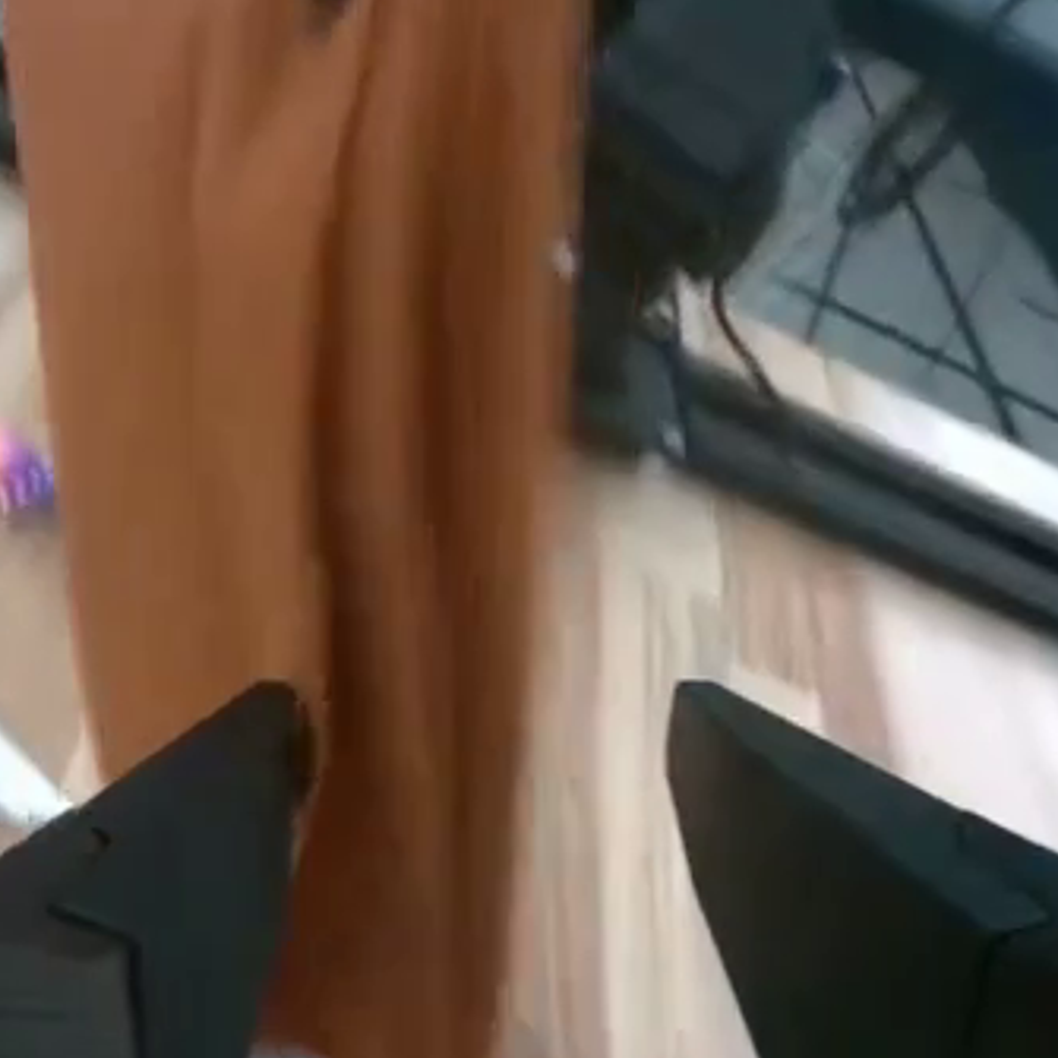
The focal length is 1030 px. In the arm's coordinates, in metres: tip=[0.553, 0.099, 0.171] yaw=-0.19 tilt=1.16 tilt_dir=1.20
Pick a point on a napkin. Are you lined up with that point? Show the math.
Napkin: at (320, 443)
Where the gripper would land if it went straight down: (447, 758)
Offset right in the picture ≈ -0.024 m
Offset up in the picture ≈ 0.022 m
Picture right, in the arm's axes = (cos(yaw), sin(yaw)) = (cos(-0.19), sin(-0.19)) = (0.982, -0.189)
Picture up, in the arm's axes = (-sin(yaw), cos(yaw)) = (0.189, 0.982)
Move = offset right × picture right + offset up × picture up = -0.024 × (0.982, -0.189) + 0.022 × (0.189, 0.982) = (-0.019, 0.026) m
Target = tip + move = (0.553, 0.099) + (-0.019, 0.026) = (0.534, 0.125) m
Distance to move = √((-0.019)² + 0.026²) = 0.032 m
Lined up (within 0.02 m)? 0.032 ≥ 0.02, so no
